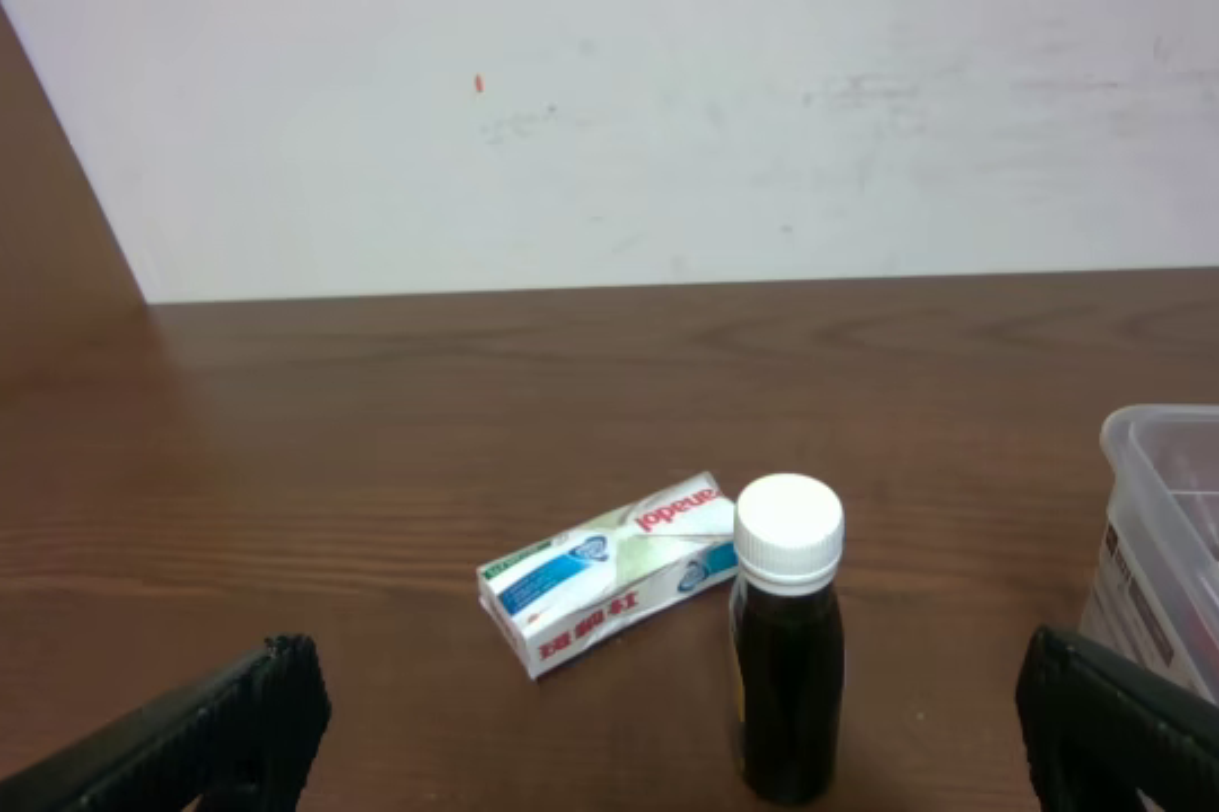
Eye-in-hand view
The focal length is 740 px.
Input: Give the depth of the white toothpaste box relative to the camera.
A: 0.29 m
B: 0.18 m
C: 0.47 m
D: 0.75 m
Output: A
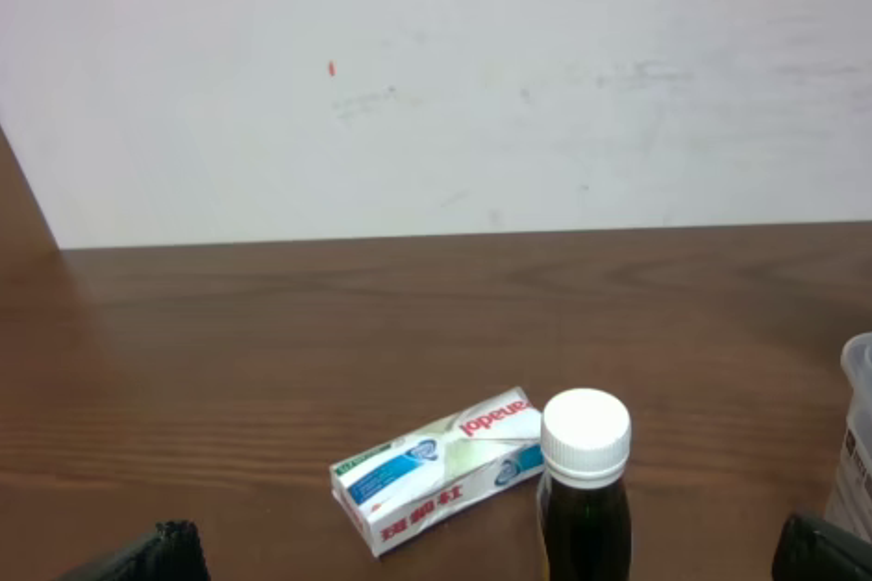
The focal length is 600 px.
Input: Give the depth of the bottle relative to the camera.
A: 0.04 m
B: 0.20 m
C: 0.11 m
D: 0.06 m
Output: B
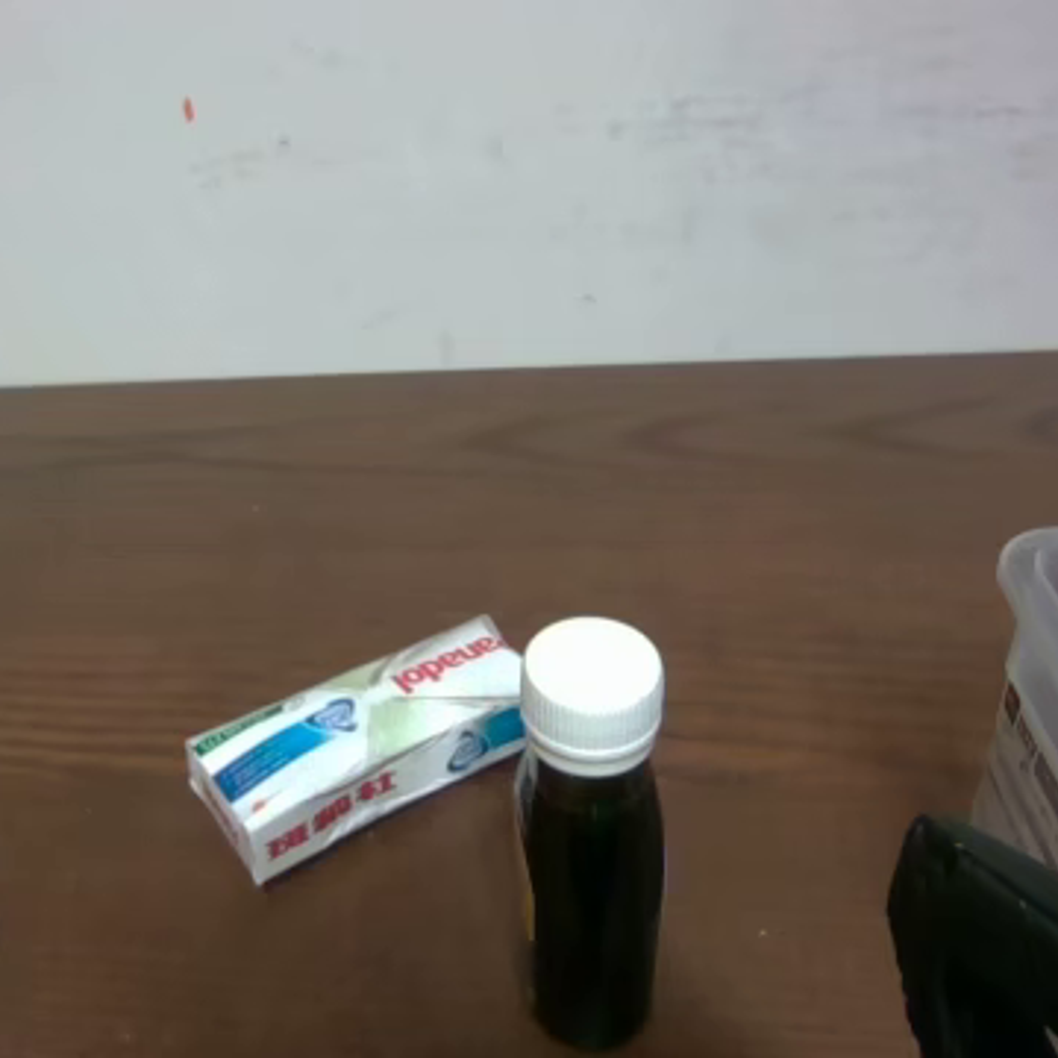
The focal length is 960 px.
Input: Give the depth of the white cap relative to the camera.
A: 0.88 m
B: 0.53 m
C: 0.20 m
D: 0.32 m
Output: C
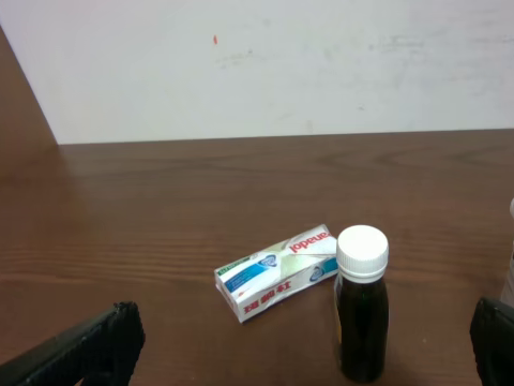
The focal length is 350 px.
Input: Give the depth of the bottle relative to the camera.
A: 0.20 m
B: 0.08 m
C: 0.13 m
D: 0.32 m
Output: A
